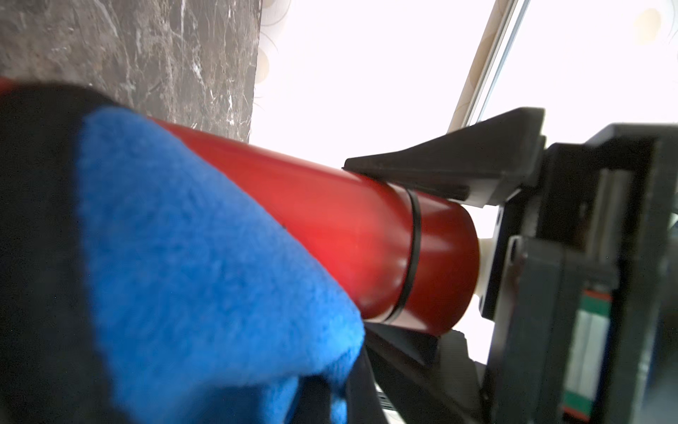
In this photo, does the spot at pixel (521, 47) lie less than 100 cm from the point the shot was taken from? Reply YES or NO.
YES
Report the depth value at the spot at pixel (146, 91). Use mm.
The depth is 189 mm.
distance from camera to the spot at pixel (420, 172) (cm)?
Roughly 9.4 cm.
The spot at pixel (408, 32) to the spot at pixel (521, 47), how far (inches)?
I get 8.4 in.
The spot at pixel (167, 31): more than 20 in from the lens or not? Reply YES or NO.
NO
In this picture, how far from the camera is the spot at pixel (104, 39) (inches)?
5.9 in or so.
